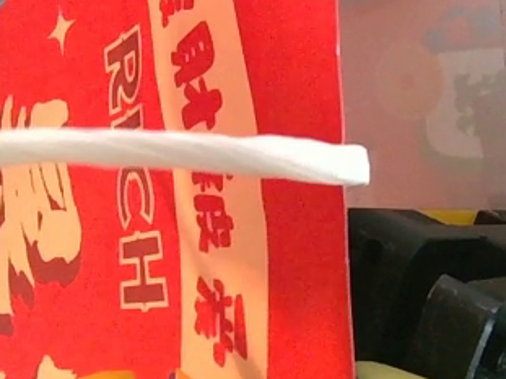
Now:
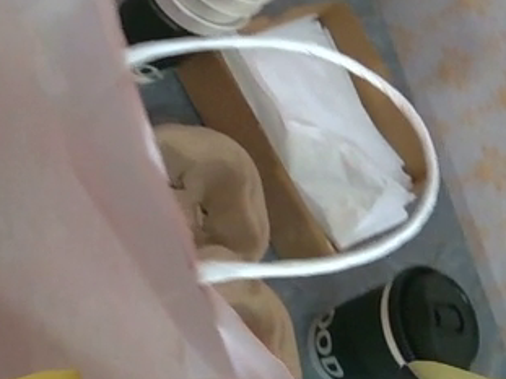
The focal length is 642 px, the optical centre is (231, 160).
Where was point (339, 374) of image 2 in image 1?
out of view
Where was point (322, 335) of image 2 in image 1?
out of view
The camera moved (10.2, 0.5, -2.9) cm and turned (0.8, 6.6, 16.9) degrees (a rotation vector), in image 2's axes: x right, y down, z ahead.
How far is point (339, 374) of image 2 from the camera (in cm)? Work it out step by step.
Same point in image 1: out of view, so can't triangulate
Estimated depth: about 51.9 cm
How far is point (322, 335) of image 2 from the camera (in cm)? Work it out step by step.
Same point in image 1: out of view, so can't triangulate
Estimated depth: about 52.6 cm
